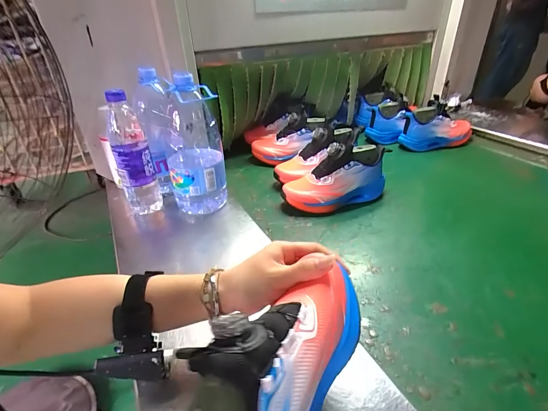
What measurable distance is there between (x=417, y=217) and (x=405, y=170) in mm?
221

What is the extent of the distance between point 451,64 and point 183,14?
0.86 m

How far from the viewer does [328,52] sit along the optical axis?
0.87 meters

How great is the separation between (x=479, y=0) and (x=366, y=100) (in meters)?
0.48

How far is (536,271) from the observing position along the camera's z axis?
1.614 ft

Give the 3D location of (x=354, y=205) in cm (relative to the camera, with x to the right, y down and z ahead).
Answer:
(17.5, -0.1, 67.0)

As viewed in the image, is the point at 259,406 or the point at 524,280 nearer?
the point at 259,406

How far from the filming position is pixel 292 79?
877 millimetres

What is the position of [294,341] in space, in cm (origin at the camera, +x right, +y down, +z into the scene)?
(1.5, 10.1, 23.1)

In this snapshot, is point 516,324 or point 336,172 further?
point 336,172

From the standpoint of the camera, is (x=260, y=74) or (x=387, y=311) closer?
(x=387, y=311)

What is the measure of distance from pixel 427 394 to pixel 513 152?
0.78m

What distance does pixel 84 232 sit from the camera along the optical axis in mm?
1903

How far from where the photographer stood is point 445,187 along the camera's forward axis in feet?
2.44

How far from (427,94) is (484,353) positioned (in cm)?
96.3

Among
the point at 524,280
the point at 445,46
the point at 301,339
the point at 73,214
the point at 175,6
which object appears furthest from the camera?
the point at 73,214

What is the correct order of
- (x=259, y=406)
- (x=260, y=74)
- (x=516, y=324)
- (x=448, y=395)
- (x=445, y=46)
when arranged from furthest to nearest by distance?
1. (x=445, y=46)
2. (x=260, y=74)
3. (x=516, y=324)
4. (x=448, y=395)
5. (x=259, y=406)

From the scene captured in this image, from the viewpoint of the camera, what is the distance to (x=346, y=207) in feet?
2.18

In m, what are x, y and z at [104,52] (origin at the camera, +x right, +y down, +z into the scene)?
(-0.326, -0.295, 0.596)

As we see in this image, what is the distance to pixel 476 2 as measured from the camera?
0.98 m

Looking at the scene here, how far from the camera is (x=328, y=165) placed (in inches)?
25.24

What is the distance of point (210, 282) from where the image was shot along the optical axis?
314 millimetres

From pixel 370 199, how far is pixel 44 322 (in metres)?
0.59
